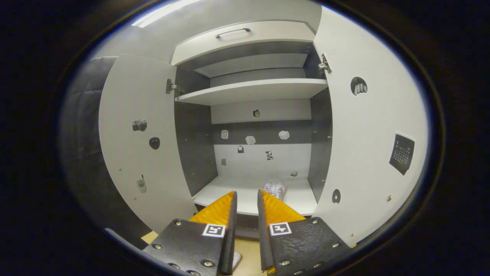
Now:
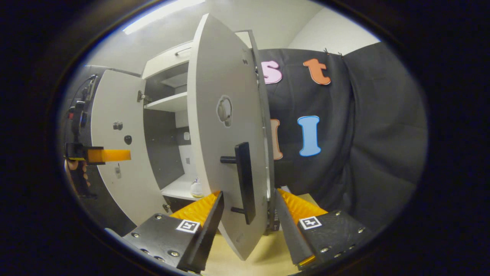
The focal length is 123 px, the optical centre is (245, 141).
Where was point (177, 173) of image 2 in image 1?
[210, 176]
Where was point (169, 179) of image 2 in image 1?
[201, 184]
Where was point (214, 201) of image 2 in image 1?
on the gripper
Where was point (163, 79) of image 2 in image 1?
[197, 67]
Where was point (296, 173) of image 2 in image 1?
hidden
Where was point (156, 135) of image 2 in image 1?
[190, 133]
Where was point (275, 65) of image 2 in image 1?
hidden
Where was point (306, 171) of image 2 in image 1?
hidden
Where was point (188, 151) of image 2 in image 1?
[225, 152]
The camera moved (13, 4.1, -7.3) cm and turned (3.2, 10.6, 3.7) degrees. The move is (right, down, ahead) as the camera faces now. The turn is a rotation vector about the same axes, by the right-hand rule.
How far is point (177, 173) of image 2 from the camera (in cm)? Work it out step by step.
Same point in image 1: (210, 176)
Lens distortion: too large to triangulate
Depth by eye ≈ 64.9 cm
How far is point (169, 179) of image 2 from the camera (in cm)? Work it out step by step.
Same point in image 1: (201, 184)
Lens distortion: too large to triangulate
Depth by eye ≈ 55.7 cm
